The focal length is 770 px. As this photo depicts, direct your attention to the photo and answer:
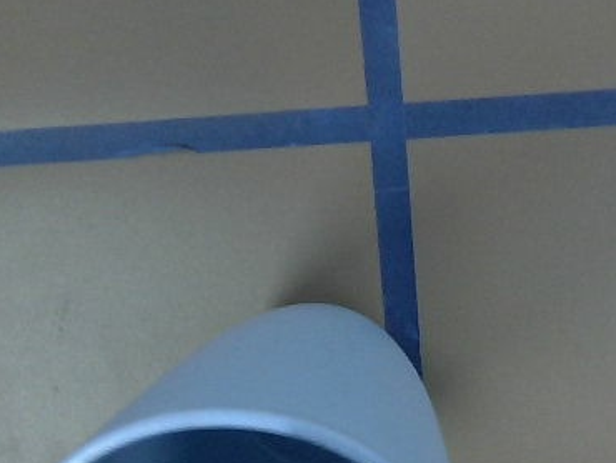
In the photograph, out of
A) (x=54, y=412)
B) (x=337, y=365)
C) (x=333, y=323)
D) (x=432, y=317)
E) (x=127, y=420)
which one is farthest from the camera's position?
(x=54, y=412)

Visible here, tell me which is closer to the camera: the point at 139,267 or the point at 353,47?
the point at 353,47

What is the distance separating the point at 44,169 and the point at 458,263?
0.120 metres

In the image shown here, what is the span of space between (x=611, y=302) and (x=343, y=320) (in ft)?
0.254

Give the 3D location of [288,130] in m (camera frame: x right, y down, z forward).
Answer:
(-0.005, -0.028, 0.216)

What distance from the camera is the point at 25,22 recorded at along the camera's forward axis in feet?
0.723

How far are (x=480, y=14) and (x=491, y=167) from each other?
0.041m

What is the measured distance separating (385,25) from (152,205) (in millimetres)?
82

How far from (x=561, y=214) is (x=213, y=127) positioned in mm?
100

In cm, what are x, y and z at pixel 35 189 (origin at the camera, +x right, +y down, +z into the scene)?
(-7.7, -1.2, 23.0)

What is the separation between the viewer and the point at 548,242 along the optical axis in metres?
0.212

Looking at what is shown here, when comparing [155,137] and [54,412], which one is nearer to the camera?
[155,137]

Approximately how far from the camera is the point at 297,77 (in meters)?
0.213

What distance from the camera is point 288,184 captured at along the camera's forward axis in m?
0.219

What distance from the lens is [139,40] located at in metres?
0.217

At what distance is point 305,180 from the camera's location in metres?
0.219

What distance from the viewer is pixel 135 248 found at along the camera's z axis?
0.752ft

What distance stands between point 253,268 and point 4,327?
7.8 centimetres

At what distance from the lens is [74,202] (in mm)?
229

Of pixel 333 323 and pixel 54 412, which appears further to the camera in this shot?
pixel 54 412

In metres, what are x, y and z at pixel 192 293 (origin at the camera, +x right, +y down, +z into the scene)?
(-0.033, 0.018, 0.230)

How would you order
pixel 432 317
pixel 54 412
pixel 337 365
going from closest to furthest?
pixel 337 365 < pixel 432 317 < pixel 54 412

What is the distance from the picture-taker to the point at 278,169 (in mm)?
219
